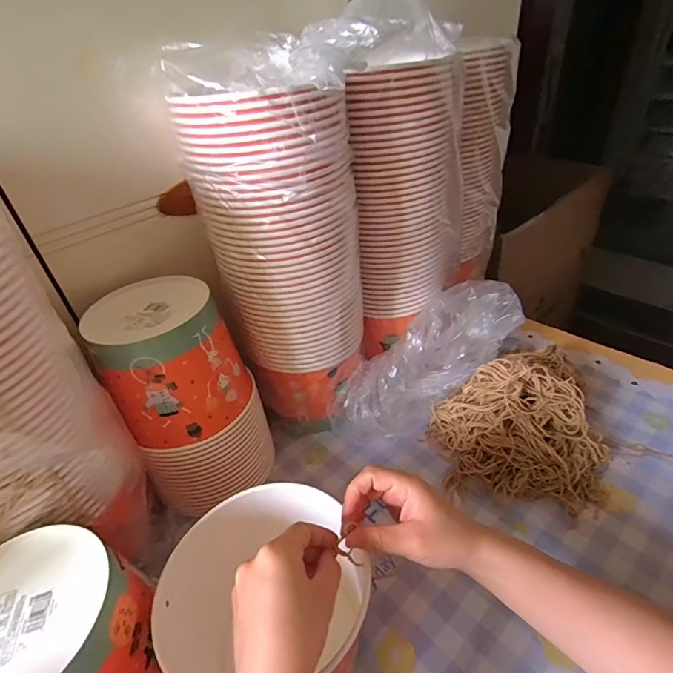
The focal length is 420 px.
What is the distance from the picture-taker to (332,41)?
32.4 cm

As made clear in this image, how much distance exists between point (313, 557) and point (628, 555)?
356mm

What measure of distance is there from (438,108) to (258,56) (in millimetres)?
197

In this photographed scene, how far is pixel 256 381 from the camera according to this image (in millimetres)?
547

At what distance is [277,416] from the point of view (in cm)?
58.5

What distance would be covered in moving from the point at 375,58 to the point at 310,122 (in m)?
0.13

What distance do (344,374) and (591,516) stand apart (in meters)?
0.33

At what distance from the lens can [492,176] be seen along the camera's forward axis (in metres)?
0.65

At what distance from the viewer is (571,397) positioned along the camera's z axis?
1.696 feet

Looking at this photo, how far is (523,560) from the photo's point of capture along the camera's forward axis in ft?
1.08

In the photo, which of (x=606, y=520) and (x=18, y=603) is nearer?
(x=18, y=603)

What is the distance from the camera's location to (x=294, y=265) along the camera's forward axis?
1.429 feet

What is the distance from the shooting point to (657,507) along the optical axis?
0.49 metres

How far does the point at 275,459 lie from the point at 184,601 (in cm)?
26.2

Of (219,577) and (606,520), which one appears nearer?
(219,577)

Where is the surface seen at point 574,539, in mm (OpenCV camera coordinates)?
(263, 224, 463)

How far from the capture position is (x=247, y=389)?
50.5cm

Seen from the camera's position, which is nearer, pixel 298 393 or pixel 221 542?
pixel 221 542

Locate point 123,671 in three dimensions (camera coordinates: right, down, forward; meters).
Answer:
(-0.150, 0.237, 0.296)

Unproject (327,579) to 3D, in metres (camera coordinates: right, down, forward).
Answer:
(-0.006, 0.169, 0.292)

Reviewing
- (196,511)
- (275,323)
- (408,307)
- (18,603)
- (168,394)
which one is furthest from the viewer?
(408,307)

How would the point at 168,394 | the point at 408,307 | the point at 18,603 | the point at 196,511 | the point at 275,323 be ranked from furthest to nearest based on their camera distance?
the point at 408,307 → the point at 196,511 → the point at 275,323 → the point at 168,394 → the point at 18,603

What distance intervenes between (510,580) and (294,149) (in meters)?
0.39
